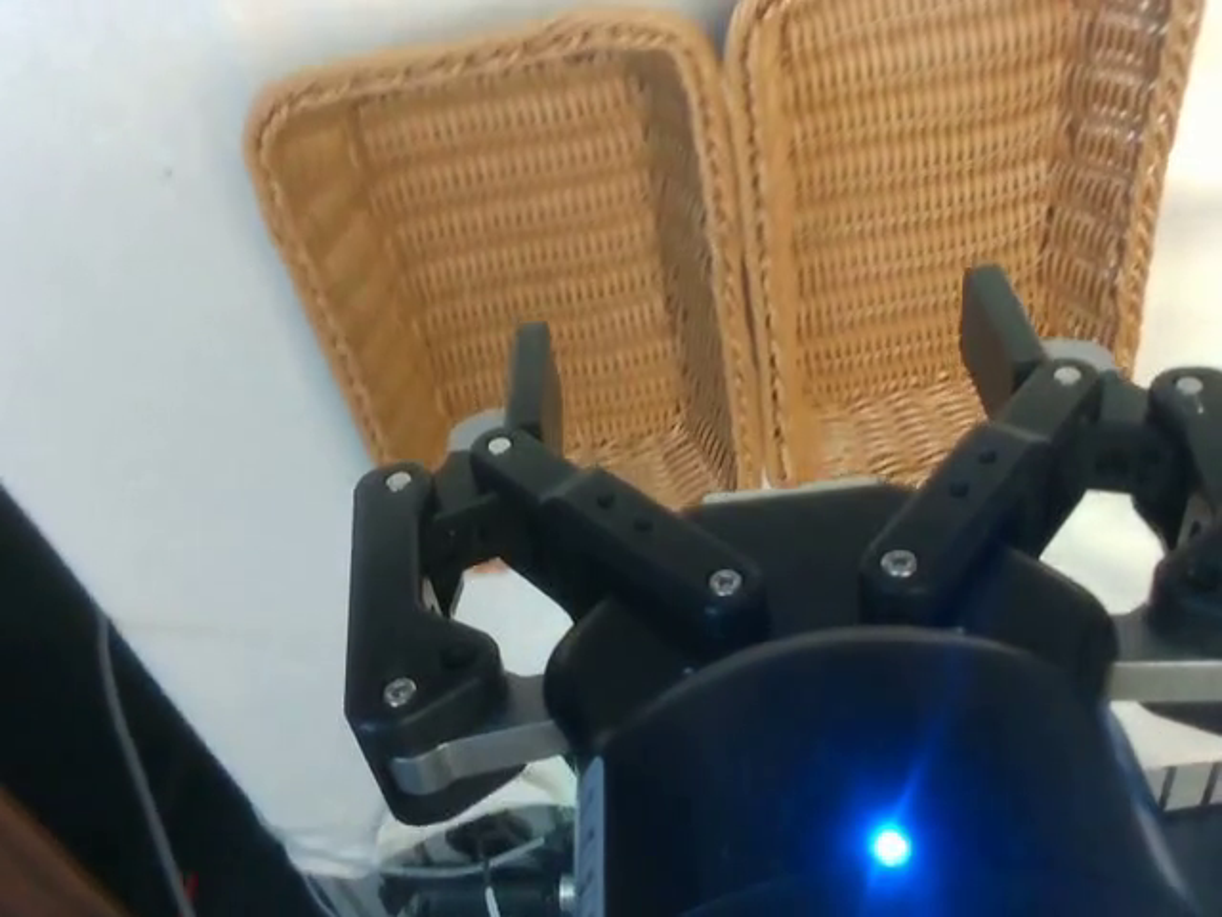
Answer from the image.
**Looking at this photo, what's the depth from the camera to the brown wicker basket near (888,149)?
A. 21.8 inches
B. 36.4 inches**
A

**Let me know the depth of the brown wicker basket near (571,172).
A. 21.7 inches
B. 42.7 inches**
A

